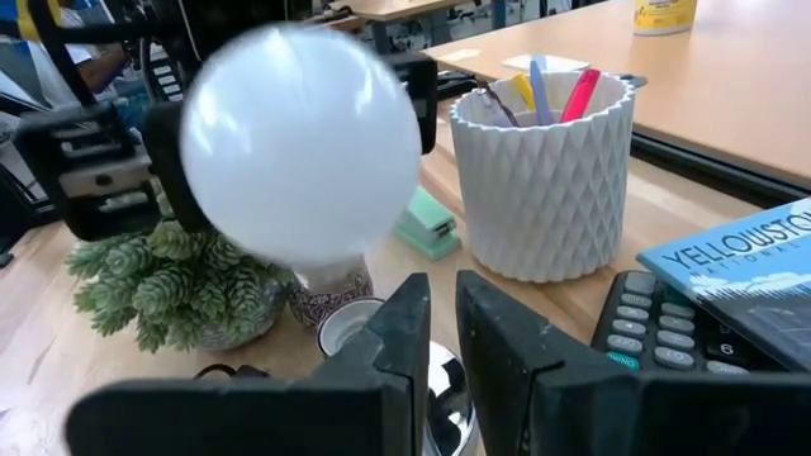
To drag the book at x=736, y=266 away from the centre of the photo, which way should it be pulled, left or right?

Right

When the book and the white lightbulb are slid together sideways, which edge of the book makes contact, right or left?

Left

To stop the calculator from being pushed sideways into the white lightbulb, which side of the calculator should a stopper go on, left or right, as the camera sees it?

Left

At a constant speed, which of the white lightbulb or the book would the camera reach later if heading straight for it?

The book

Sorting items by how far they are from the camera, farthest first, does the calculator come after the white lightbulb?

No

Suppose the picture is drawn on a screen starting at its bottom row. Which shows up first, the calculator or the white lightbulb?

The calculator

